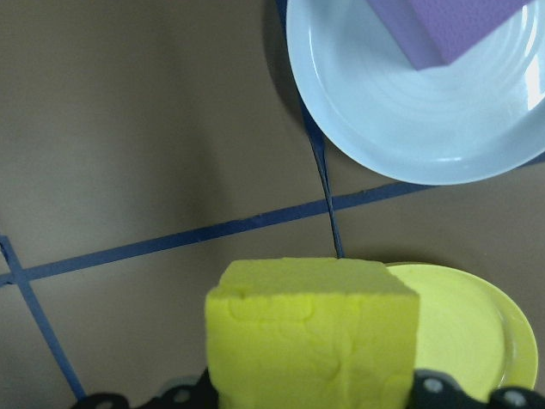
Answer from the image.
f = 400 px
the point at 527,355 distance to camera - 290mm
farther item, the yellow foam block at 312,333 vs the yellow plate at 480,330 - the yellow plate
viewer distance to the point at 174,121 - 259mm
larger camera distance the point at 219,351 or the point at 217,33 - the point at 217,33
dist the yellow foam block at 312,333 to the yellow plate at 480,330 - 240mm
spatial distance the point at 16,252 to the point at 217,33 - 213mm
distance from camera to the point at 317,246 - 282mm
